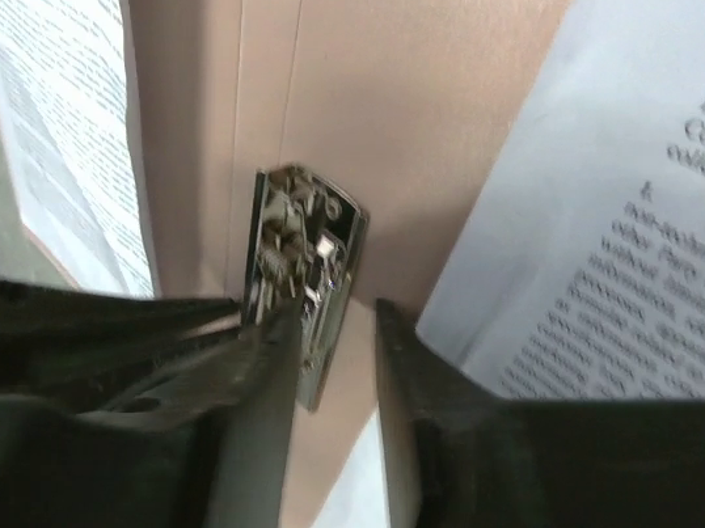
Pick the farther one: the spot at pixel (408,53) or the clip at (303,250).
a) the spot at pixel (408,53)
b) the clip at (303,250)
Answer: b)
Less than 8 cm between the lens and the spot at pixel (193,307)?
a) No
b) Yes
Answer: a)
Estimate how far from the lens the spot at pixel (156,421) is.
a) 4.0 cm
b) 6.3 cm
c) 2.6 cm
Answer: b)
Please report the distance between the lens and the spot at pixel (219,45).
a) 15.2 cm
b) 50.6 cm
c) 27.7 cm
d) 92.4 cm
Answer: a)
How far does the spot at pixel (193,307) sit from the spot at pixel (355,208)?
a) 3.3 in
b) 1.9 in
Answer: a)
